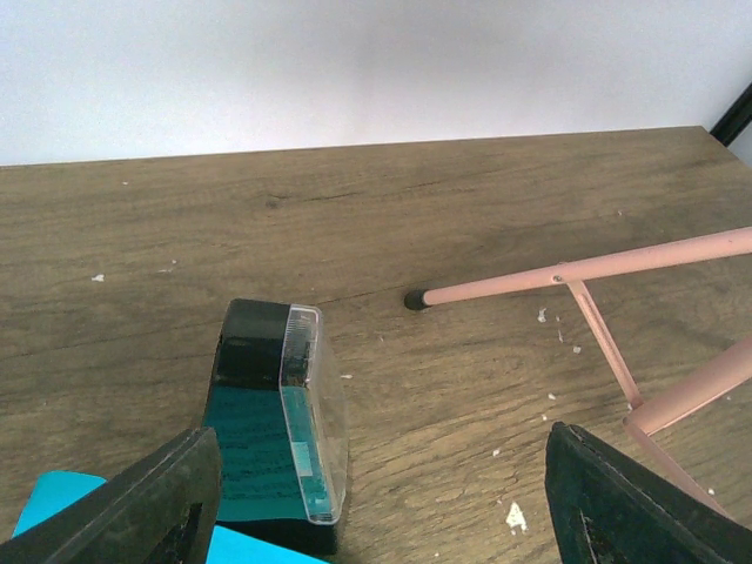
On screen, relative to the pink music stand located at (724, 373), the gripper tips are lower.
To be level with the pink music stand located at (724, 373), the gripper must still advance 15.7 cm.
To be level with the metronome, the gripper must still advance 6.6 cm.
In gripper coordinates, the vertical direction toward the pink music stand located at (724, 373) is down.
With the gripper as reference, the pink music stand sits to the right.
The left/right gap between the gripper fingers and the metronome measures 4.0 cm left.
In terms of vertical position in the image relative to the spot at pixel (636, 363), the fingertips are further down.
